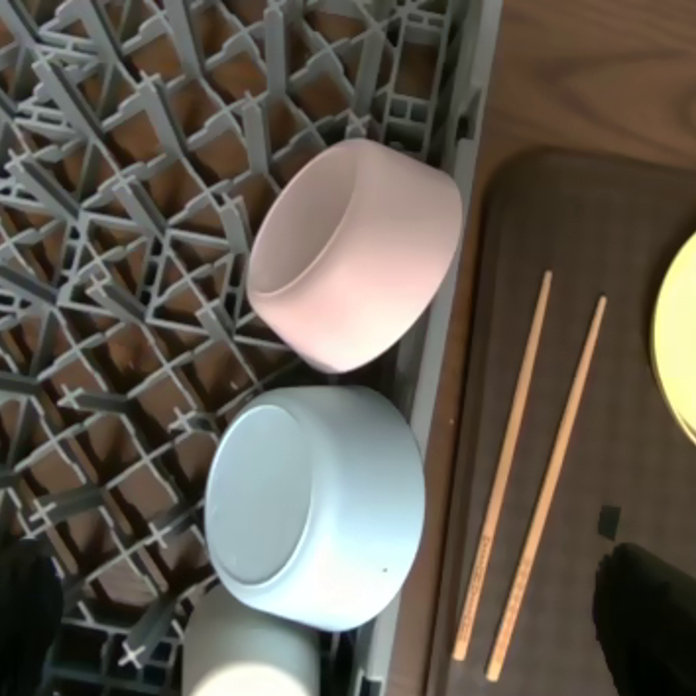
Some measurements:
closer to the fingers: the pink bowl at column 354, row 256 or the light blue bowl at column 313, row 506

the light blue bowl

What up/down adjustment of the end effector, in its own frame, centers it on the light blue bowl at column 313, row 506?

3.8 inches down

